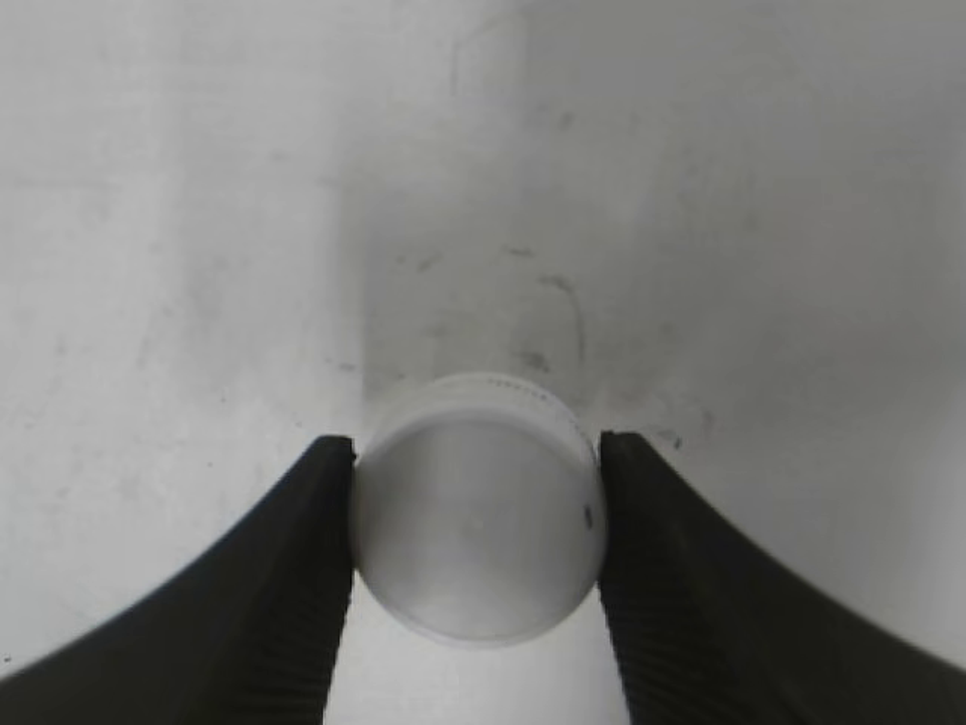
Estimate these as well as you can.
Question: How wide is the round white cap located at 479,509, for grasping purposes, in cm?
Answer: 3.7 cm.

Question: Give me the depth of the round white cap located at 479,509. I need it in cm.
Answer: 10.8 cm.

